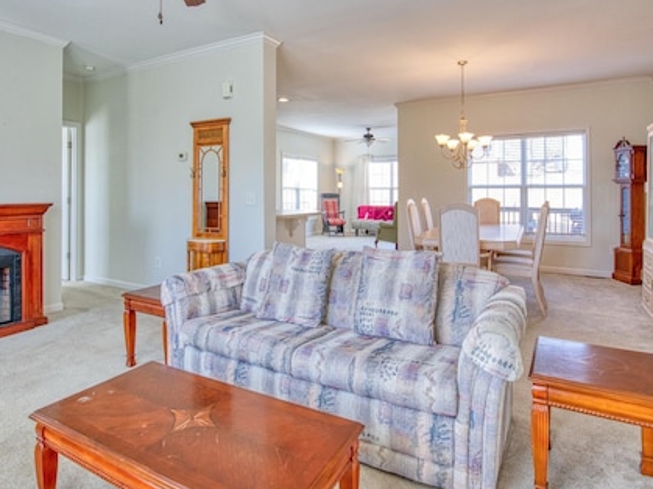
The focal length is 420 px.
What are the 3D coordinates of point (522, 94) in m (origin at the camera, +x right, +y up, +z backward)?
(2.92, 2.26, -6.12)

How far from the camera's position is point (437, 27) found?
368cm

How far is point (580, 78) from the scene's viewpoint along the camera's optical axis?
5.48m

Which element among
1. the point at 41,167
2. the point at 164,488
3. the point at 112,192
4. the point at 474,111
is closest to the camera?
the point at 164,488

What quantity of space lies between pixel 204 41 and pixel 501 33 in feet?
9.39

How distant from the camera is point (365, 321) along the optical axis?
224 cm

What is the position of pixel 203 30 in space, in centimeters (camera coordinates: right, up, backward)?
(-115, 200, -373)

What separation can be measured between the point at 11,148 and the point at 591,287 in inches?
252

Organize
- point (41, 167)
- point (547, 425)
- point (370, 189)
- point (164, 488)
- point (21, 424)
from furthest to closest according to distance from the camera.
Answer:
point (370, 189) → point (41, 167) → point (21, 424) → point (547, 425) → point (164, 488)

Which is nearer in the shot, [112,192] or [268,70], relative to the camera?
[268,70]

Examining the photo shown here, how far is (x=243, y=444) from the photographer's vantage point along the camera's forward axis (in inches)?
52.2

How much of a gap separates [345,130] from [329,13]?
6851mm

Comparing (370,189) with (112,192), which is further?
(370,189)

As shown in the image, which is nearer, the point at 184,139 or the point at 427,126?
the point at 184,139

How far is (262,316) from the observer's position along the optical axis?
248 cm

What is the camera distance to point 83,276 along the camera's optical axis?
5.58 meters

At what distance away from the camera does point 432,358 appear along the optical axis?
6.19ft

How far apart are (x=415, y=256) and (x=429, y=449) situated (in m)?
0.90

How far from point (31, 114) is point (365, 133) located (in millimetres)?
7739

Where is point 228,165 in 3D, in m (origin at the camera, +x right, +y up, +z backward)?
(-0.98, 0.80, -4.15)

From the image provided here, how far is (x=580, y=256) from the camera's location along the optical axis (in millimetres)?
6060

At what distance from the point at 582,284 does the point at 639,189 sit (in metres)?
1.42

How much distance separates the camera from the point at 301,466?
122 centimetres
